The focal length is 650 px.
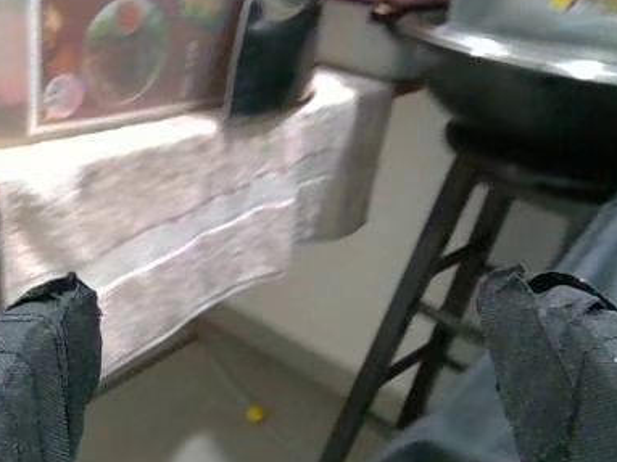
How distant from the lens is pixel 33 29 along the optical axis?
0.486 m

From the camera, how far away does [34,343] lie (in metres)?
0.078

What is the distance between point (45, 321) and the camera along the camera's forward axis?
0.274 ft

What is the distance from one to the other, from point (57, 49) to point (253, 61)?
19.6cm

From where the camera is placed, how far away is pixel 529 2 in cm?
68.3

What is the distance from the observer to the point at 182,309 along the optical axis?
716 millimetres

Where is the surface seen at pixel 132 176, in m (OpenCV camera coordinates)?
(-0.159, -0.049, 0.577)

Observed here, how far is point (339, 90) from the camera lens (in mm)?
855

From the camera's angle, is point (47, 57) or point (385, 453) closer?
point (385, 453)

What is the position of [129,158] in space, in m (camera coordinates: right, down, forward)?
(-0.160, -0.064, 0.568)

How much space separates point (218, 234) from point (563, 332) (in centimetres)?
64.4

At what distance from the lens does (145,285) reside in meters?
0.648

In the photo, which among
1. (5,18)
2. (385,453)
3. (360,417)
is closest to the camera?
(385,453)

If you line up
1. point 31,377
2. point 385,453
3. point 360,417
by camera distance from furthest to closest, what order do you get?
point 360,417 → point 385,453 → point 31,377

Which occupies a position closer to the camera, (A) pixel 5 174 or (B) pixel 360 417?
(A) pixel 5 174

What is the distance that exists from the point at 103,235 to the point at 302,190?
316mm

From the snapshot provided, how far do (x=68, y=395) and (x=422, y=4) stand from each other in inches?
30.92

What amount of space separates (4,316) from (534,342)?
0.236ft

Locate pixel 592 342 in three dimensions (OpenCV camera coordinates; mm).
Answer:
(33, 13, 81)

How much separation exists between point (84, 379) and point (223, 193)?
0.607 metres

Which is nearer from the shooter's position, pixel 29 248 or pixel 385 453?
pixel 385 453

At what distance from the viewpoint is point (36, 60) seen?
498 millimetres

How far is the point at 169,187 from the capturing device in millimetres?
622
